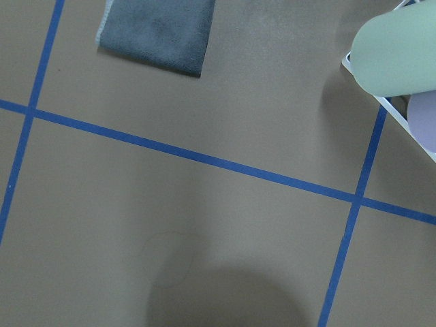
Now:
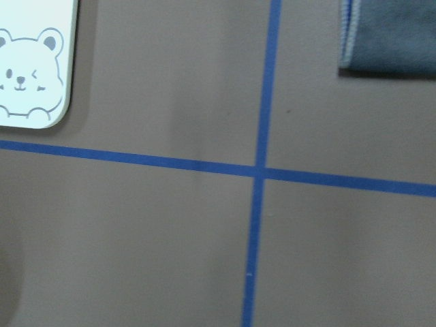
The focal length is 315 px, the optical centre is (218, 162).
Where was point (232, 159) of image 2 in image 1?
[12, 98]
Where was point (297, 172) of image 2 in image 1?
[57, 115]
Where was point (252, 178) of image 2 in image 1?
[24, 115]
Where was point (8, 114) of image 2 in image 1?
out of view
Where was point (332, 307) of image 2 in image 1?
[65, 215]
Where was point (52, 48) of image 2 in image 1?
out of view
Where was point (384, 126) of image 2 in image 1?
[120, 93]
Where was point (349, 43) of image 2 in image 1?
[100, 28]
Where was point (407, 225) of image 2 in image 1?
[122, 163]
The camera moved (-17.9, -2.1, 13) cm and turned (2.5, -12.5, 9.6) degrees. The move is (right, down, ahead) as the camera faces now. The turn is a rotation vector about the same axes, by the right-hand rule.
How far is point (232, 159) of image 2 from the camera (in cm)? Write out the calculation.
Same point in image 1: (12, 98)
Lens distortion: small
Without the rotation = (12, 98) rotated by (-2.5, 12.5, -9.6) degrees = (94, 144)
Shift in x = 94 - 232 = -138 px
Pixels from centre = 94 - 218 = -124 px
Depth = (focal length * move right - pixels from centre * move ahead) / shift = (315 * (-17.9) - (-124) * 13) / (-138) = (-5638.5 - (-1612)) / (-138) = -4026.5 / (-138) = 29.2 cm
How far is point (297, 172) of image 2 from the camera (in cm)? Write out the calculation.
Same point in image 1: (57, 115)
Lens distortion: small
Without the rotation = (57, 115) rotated by (-2.5, 12.5, -9.6) degrees = (132, 152)
Shift in x = 132 - 297 = -165 px
Pixels from centre = 132 - 218 = -86 px
Depth = (focal length * move right - pixels from centre * move ahead) / shift = (315 * (-17.9) - (-86) * 13) / (-165) = (-5638.5 - (-1118)) / (-165) = -4520.5 / (-165) = 27.4 cm
